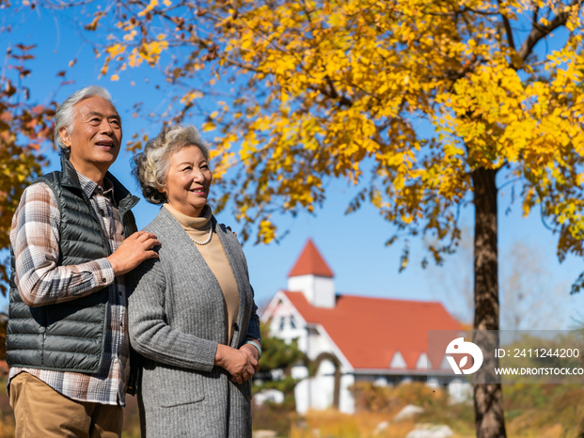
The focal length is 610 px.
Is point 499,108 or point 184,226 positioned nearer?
point 184,226

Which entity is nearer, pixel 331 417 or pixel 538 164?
pixel 538 164

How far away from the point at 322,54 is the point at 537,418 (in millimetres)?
7491

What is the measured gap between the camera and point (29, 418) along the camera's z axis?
2.09 meters

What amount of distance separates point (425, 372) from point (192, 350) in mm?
28885

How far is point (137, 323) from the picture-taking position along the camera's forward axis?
2.17m

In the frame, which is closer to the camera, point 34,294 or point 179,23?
point 34,294

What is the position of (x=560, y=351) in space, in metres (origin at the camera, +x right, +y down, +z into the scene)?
(2.51, 1.24, 5.73)

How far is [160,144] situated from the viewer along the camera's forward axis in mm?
2444

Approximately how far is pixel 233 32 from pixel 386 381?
2598 cm

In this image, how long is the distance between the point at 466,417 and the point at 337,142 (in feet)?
35.9

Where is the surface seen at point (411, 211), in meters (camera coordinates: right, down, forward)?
(1.01, -0.06, 5.15)

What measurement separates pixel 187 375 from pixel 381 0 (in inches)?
139

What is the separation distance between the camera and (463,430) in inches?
498

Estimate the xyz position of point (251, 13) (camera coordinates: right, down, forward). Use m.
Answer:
(-0.36, -1.81, 5.32)

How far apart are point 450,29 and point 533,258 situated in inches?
1029

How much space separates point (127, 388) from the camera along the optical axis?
2336 mm

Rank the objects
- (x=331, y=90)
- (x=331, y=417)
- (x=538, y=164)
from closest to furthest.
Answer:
(x=538, y=164) < (x=331, y=90) < (x=331, y=417)

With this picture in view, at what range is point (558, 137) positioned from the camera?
4.21 metres

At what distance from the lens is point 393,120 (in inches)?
212

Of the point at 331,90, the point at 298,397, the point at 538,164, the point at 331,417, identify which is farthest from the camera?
the point at 298,397

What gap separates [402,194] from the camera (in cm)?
492

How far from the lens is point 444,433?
1188 centimetres
